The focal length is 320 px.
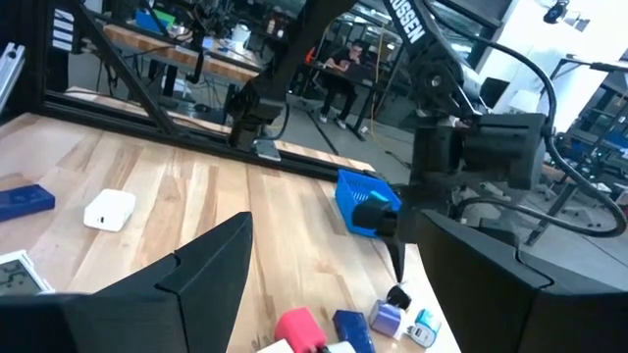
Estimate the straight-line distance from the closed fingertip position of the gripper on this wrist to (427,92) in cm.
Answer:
29.1

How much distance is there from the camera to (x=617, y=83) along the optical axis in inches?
145.56

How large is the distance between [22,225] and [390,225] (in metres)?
0.411

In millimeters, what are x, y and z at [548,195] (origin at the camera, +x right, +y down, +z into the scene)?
(2672, 247, 3572)

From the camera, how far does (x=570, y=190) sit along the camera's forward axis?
3079mm

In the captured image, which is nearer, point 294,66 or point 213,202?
point 213,202

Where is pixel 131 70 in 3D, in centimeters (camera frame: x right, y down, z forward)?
(-30.7, -17.7, 53.9)

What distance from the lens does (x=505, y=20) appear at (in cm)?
523.0

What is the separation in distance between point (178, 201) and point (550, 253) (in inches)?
147.17

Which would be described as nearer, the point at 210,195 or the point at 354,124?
the point at 210,195

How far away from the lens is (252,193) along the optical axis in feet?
1.848

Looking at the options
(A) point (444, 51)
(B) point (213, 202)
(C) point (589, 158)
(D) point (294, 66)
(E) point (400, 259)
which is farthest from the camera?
(C) point (589, 158)

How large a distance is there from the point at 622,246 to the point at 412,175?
536.5cm

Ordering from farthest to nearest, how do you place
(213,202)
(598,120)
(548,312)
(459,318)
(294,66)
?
(598,120) → (294,66) → (213,202) → (459,318) → (548,312)

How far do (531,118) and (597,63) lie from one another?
4.203 meters

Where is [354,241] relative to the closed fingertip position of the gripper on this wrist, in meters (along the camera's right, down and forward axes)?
(0.062, 0.098, 0.438)

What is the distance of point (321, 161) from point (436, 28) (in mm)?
443

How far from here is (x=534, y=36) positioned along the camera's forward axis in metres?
5.051

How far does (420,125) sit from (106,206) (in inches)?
14.73

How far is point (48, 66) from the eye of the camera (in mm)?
512

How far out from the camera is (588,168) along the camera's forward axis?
3237 mm

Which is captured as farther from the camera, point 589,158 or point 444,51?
point 589,158

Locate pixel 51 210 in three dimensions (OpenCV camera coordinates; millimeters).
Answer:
(-301, 42, 363)

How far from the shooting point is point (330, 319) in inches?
14.70

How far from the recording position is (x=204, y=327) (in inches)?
2.72

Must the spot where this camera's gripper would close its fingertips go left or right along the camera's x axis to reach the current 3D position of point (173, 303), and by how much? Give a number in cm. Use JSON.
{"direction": "left", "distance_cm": 3.5}

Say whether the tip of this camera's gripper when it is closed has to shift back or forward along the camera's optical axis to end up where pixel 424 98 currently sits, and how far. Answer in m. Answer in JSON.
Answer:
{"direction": "forward", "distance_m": 0.247}
